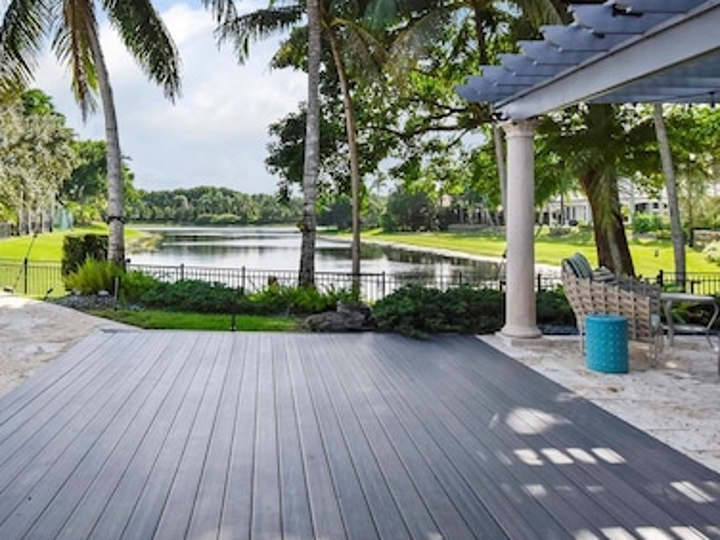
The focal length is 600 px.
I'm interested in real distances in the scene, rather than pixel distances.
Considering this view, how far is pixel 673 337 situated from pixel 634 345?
20.4 inches

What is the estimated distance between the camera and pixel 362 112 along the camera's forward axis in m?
16.1

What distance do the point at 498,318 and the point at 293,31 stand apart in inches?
346

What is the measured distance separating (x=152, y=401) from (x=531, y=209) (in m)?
5.42

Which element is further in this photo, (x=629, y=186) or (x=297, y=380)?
(x=629, y=186)

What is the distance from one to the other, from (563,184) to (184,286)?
866cm

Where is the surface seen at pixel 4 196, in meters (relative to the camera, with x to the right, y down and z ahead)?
(-16.16, -3.32, 24.87)

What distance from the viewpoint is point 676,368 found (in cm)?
678

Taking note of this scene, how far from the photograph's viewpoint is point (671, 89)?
7819mm

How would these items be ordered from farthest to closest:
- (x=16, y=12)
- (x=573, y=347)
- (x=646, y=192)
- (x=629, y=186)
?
(x=629, y=186) → (x=646, y=192) → (x=16, y=12) → (x=573, y=347)

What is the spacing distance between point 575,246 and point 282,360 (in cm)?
3120

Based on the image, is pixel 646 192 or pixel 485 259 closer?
pixel 646 192

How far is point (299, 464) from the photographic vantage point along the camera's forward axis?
12.4ft

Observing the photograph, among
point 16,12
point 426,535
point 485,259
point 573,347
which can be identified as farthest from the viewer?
point 485,259

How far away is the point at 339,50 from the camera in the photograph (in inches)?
530

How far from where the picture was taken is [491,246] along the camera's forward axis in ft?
125

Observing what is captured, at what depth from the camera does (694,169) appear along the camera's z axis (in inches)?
632

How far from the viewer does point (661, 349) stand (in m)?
7.41

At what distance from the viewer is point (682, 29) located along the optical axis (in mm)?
5301

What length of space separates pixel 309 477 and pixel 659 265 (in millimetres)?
24116

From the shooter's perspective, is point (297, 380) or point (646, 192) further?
point (646, 192)

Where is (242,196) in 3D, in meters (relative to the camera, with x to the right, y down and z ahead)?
(-13.72, -8.52, 66.85)

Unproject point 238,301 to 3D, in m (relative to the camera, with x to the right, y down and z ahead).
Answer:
(-2.08, 0.53, 9.91)
